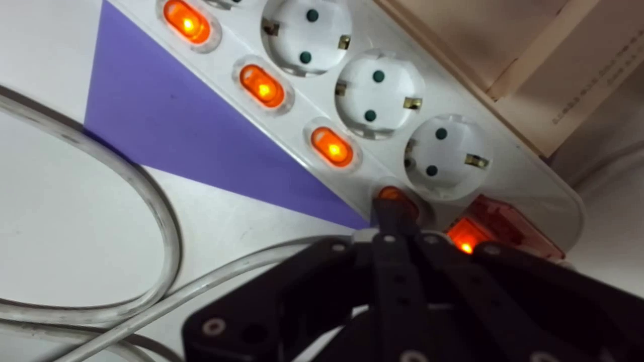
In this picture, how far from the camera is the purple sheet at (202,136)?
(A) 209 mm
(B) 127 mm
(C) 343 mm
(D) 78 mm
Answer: (A)
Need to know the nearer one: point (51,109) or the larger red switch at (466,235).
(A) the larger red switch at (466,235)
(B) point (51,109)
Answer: (A)
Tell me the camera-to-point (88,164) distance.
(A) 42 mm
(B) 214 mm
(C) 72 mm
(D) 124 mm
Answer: (B)
